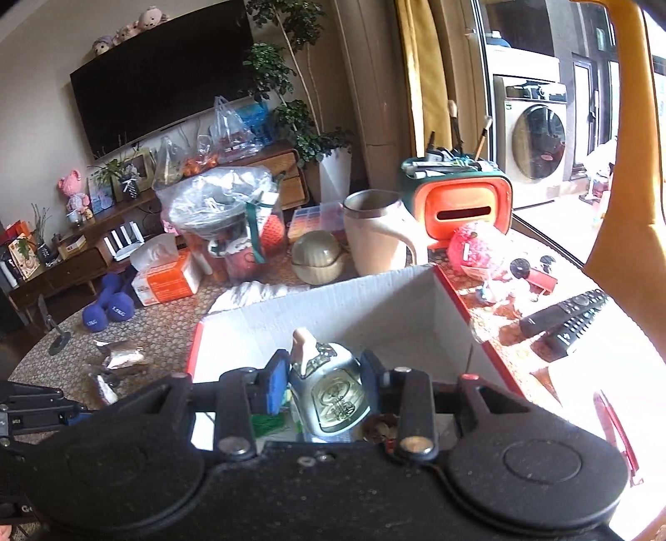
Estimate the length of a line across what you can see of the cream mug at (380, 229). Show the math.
True span ≈ 10.9 cm
Edges: (347, 237), (418, 222)
Span in the image = sqrt((418 - 347)^2 + (237 - 222)^2) = 73 px
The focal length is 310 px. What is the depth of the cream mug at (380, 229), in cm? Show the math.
Distance from the camera = focal length * true span / span in the image = 310 * 10.9 / 73 = 46.3 cm
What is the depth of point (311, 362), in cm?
13.3
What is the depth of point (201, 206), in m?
0.481
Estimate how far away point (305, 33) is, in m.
1.265
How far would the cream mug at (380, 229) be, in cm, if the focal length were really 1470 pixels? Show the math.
Distance from the camera = focal length * true span / span in the image = 1470 * 10.9 / 73 = 219.5 cm
